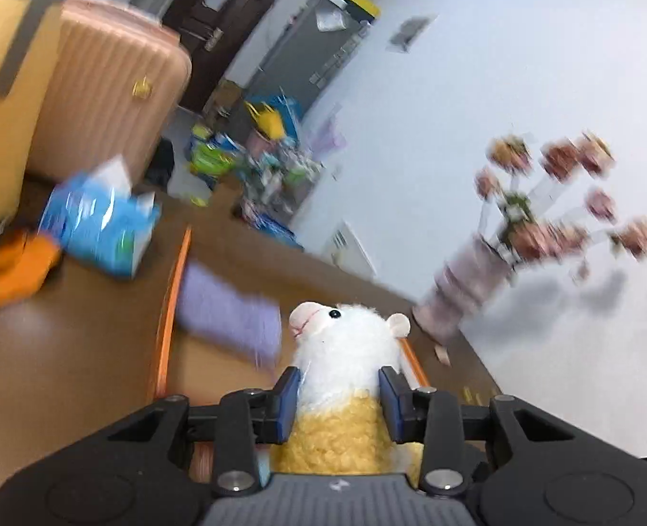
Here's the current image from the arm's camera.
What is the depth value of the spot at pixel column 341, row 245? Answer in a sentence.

The distance between the lens and the spot at pixel column 341, row 245 is 164.8 centimeters.

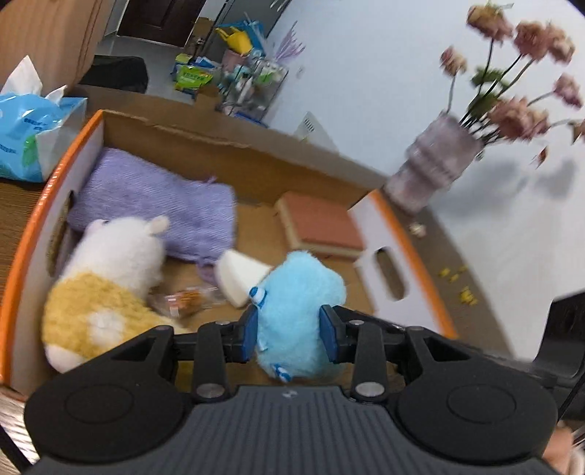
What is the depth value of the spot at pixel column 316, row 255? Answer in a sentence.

The distance between the lens and the spot at pixel column 316, row 255 is 29.7 centimeters.

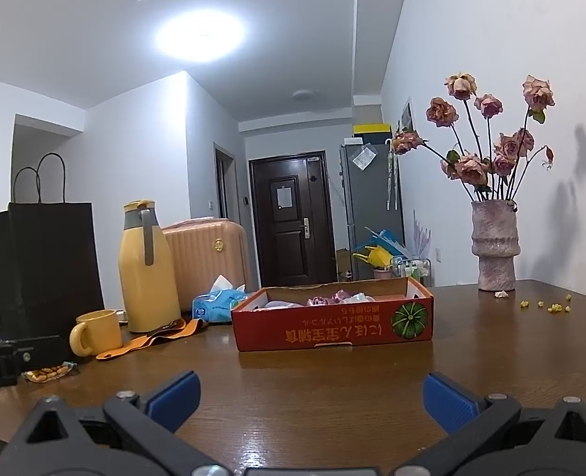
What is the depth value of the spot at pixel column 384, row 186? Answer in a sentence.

The distance between the lens and the spot at pixel column 384, row 186 is 332.8 centimeters.

